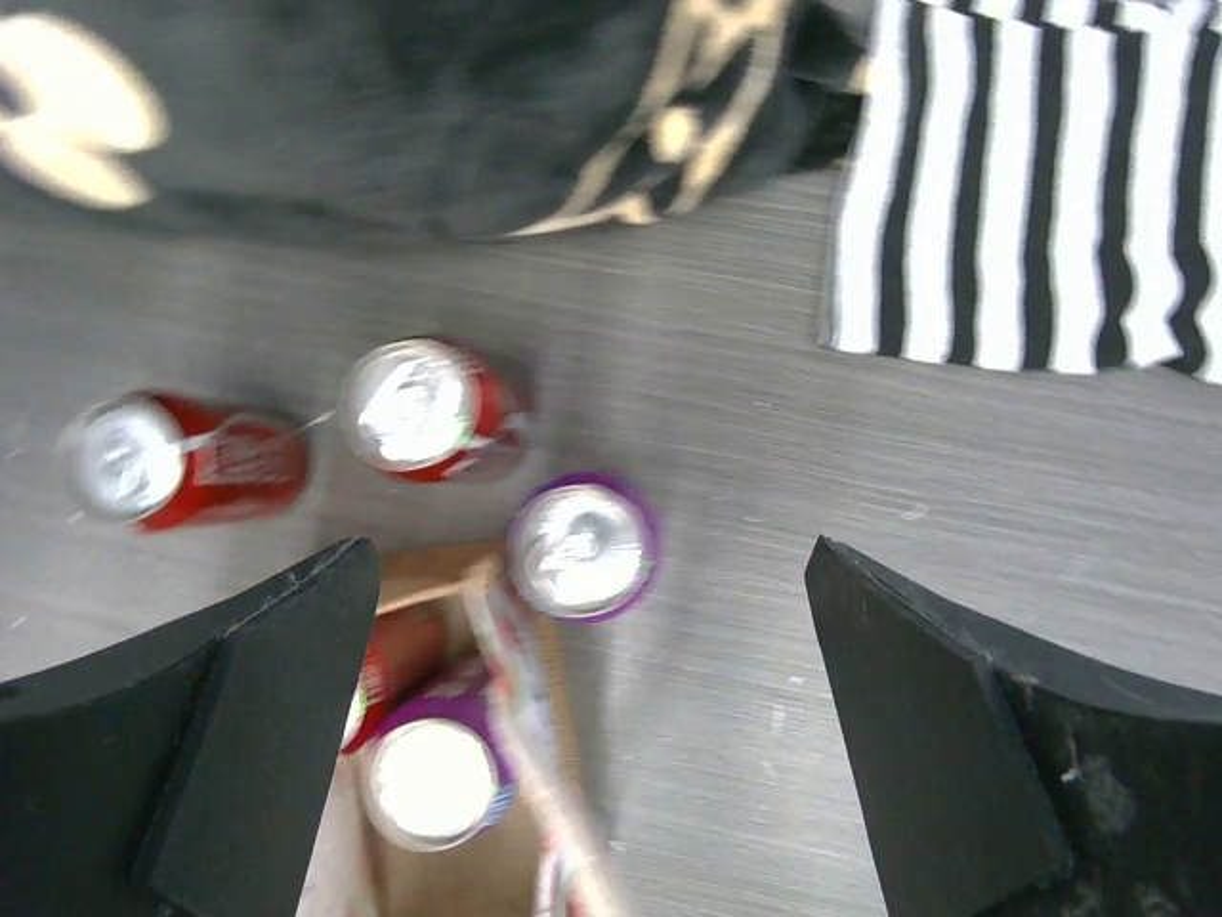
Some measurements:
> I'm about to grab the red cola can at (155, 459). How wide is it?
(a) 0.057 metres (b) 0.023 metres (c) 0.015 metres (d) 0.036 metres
a
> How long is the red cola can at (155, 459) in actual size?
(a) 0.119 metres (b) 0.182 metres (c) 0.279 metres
a
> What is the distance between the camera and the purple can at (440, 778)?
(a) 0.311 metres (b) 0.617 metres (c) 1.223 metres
a
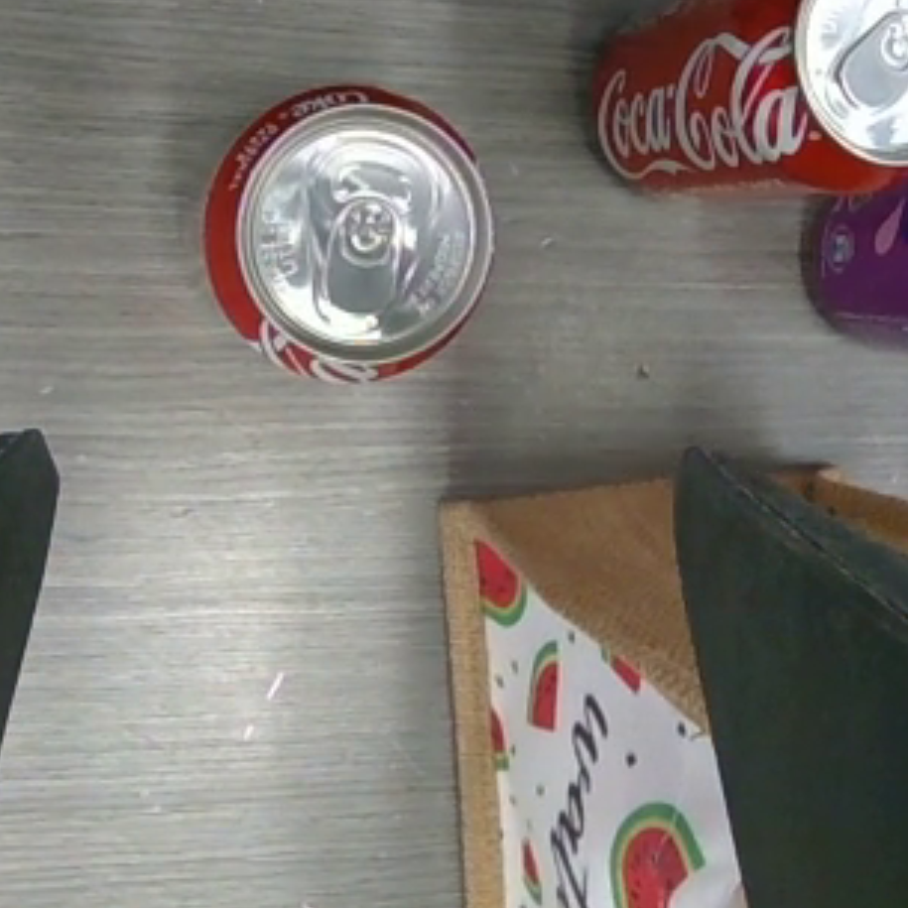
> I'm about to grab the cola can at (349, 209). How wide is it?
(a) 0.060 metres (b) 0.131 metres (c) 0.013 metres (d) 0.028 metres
a
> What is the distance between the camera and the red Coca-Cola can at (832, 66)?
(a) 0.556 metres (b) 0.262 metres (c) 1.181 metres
b
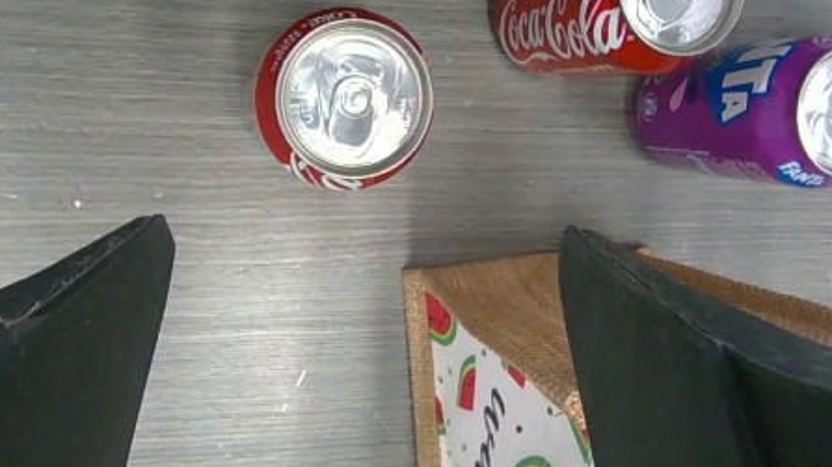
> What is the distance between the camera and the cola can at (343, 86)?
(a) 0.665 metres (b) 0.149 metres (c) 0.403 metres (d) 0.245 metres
d
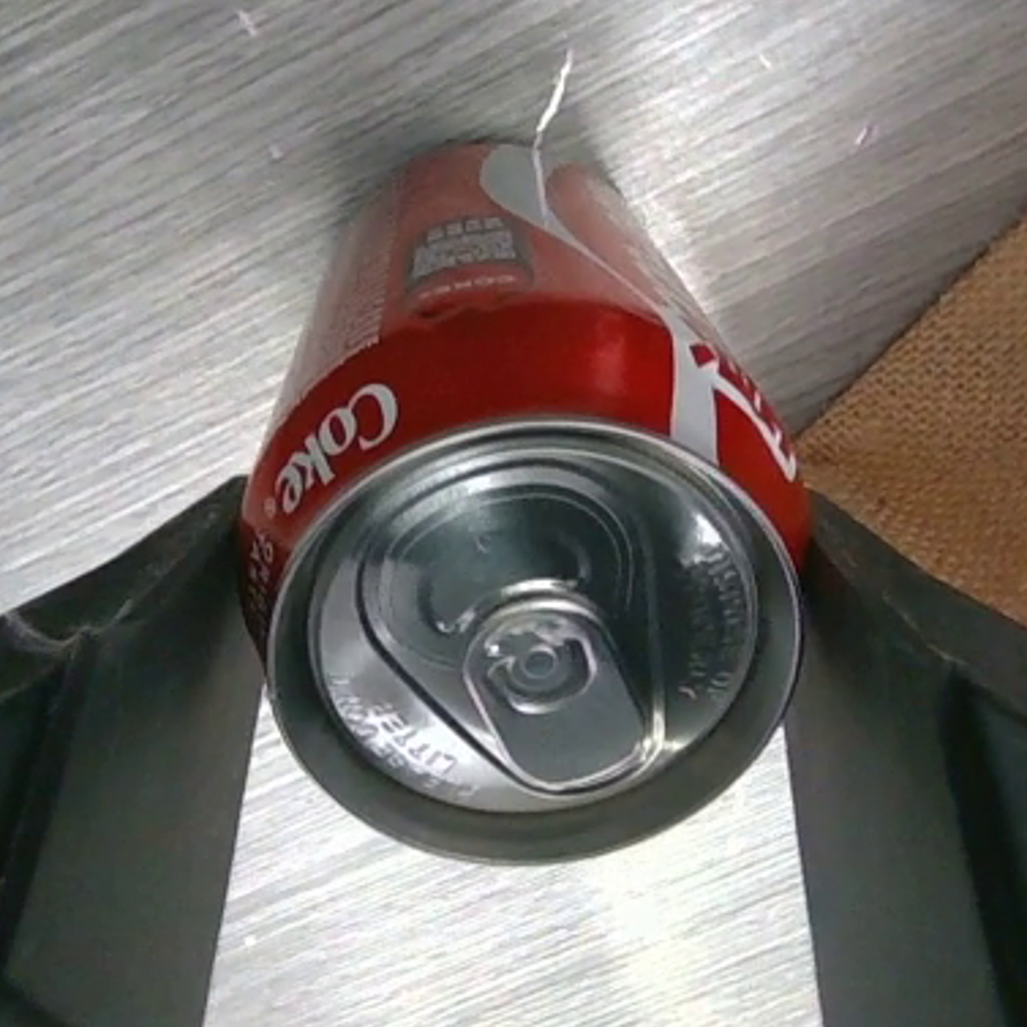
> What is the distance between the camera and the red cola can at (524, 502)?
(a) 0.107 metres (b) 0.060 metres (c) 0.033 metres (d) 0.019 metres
a
